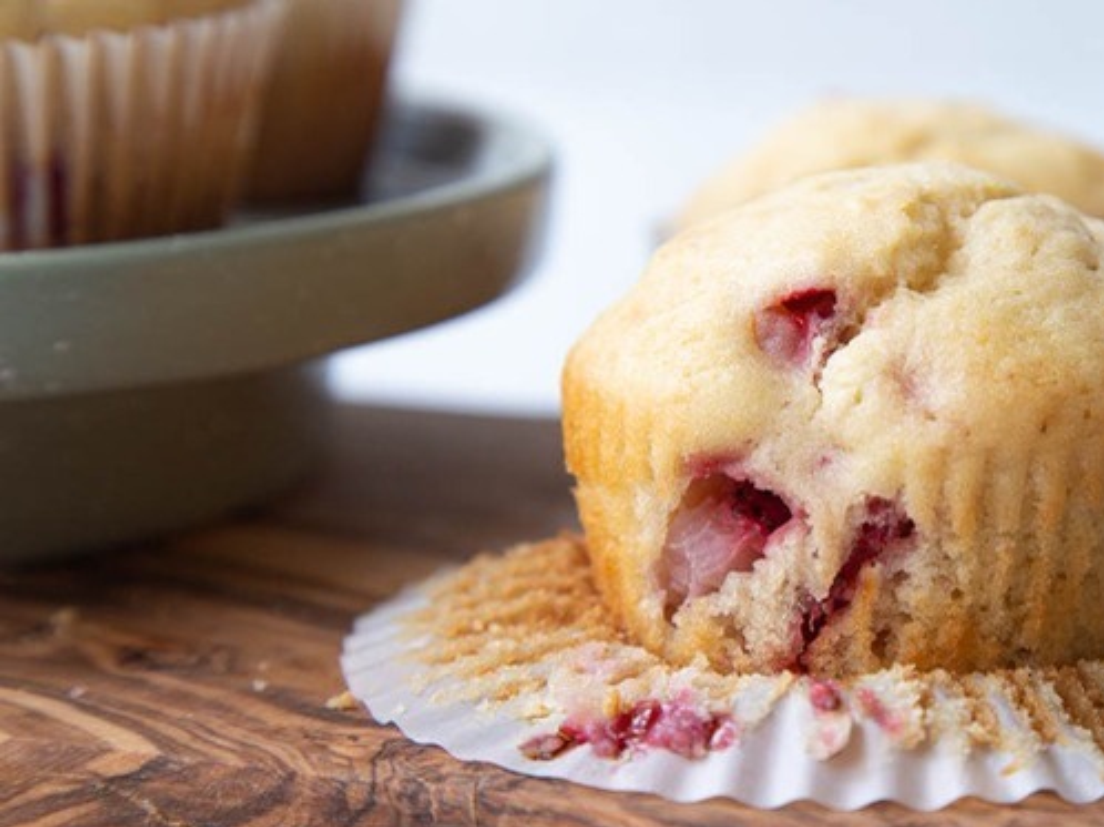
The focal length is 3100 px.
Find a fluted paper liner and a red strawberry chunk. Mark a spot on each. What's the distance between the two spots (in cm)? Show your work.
Fluted paper liner: at (883, 723), depth ≈ 30.1 cm
Red strawberry chunk: at (859, 557), depth ≈ 31.1 cm
Offset in the image plane ≈ 1.6 cm
Depth offset = 31.1 − 30.1 = 1.0 cm
Distance = √(offset in the image plane² + depth offset²) = √(1.6² + 1.0²) = 1.9 cm
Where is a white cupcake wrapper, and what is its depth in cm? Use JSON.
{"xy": [874, 746], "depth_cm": 29.9}
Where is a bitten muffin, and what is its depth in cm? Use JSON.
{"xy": [896, 431], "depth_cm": 30.7}
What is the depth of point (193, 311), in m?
0.339
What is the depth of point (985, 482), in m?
0.311
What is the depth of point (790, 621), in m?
0.313
